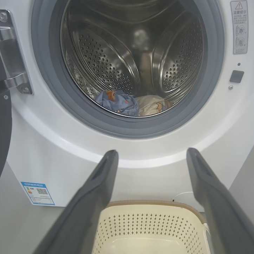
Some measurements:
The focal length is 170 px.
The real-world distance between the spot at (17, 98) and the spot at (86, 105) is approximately 123 mm.
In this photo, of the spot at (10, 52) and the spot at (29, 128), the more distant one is the spot at (29, 128).
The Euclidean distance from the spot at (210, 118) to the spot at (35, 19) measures 347 mm.
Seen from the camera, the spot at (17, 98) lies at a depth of 352 mm.
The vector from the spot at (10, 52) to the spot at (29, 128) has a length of 145 mm.
